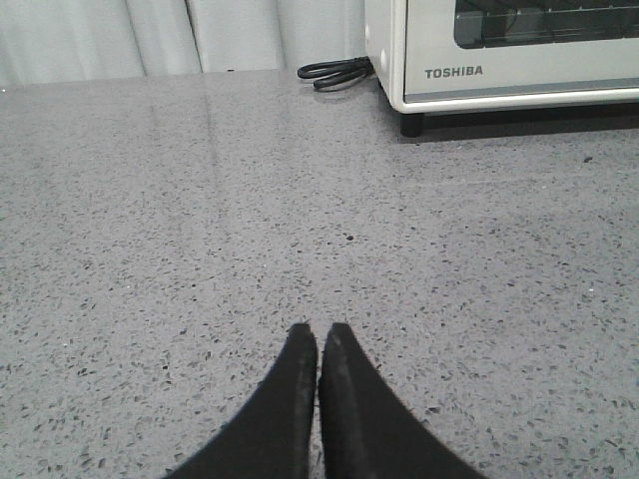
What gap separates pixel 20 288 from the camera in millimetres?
254

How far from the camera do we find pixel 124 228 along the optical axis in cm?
30.1

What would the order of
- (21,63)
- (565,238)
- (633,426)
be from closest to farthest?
(633,426) → (565,238) → (21,63)

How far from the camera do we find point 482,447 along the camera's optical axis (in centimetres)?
16.1

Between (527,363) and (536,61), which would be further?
(536,61)

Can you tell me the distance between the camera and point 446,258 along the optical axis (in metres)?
0.25

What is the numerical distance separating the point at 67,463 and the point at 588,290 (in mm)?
218

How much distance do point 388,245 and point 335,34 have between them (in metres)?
0.44

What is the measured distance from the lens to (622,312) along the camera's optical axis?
8.26 inches

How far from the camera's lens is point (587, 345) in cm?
19.5

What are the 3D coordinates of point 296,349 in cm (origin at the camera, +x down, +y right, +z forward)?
(2.5, -0.5, 9.6)

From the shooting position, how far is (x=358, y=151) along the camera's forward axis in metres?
0.38

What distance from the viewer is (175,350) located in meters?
0.21

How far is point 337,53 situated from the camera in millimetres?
639

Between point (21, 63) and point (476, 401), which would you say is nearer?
point (476, 401)

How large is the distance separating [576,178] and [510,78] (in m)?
0.09

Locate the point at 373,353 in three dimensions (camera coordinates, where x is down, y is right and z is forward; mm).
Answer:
(54, 22, 199)

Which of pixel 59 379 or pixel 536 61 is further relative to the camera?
pixel 536 61

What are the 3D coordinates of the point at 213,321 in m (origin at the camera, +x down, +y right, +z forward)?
(0.046, -0.048, 0.222)

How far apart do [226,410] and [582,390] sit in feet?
0.42

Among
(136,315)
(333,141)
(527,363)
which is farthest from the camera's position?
(333,141)

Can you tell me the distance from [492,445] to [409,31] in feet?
0.89

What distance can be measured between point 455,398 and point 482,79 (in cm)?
25.1
